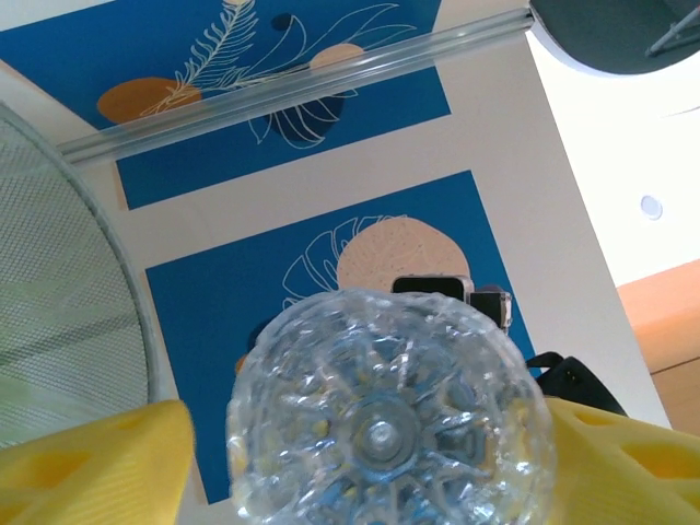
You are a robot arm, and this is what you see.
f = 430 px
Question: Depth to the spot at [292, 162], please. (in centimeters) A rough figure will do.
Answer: 78cm

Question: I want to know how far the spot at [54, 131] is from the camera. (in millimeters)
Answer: 703mm

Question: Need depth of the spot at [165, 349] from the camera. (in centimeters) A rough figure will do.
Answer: 74cm

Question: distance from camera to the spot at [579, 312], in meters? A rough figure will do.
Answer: 0.77m

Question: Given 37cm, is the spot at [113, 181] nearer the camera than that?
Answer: no

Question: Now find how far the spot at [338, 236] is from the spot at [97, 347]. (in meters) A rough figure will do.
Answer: 0.49m

